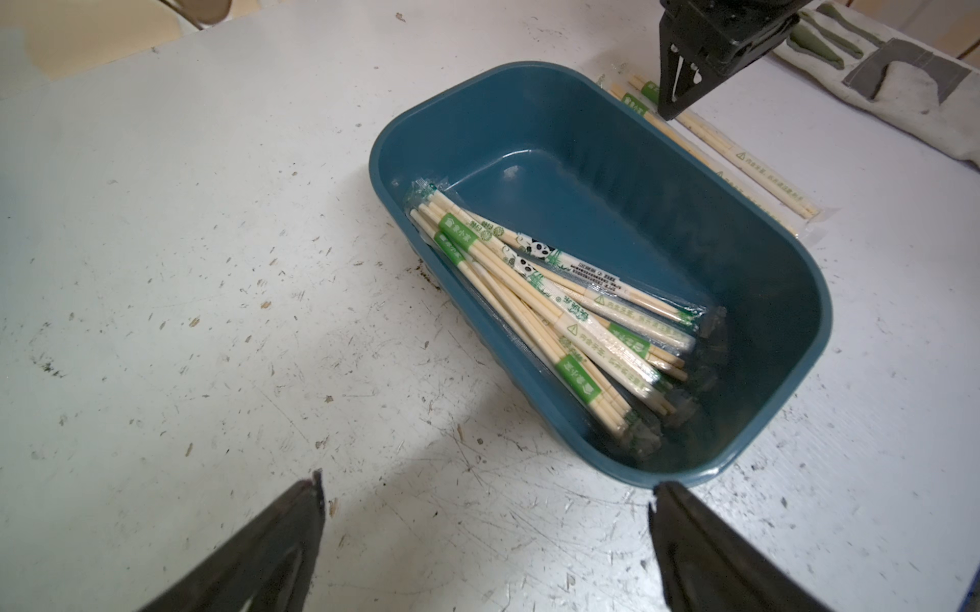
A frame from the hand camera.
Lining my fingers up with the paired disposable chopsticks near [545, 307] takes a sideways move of 3.7 cm right.
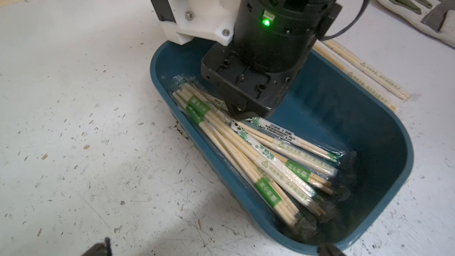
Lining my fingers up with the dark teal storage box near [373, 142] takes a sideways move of 16.5 cm right.
